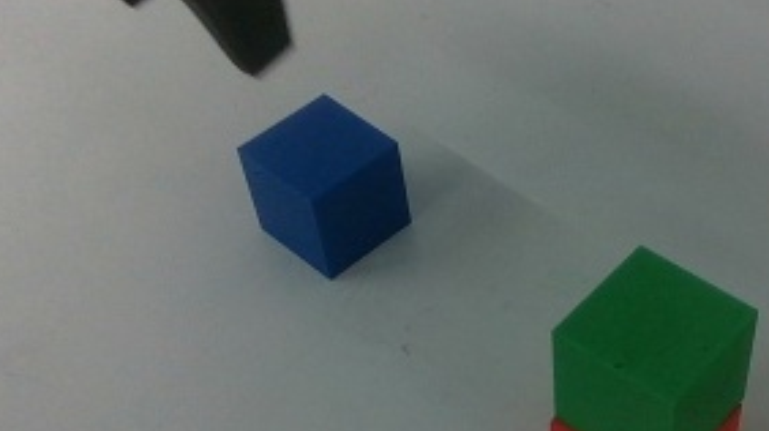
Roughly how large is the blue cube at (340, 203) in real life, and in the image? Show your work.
True span ≈ 7.0 cm
Edges: (286, 117), (370, 251)
Span in the image = √((370 - 286)² + (251 - 117)²) = 158 px
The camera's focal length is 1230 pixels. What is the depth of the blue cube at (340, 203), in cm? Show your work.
Distance from the camera = focal length × true span / span in the image = 1230 × 7.0 / 158 = 54.5 cm
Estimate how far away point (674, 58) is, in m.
0.65
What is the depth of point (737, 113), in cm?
62.0
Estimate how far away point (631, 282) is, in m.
0.41
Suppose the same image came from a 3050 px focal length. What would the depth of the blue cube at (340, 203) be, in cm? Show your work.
Distance from the camera = focal length × true span / span in the image = 3050 × 7.0 / 158 = 135.1 cm
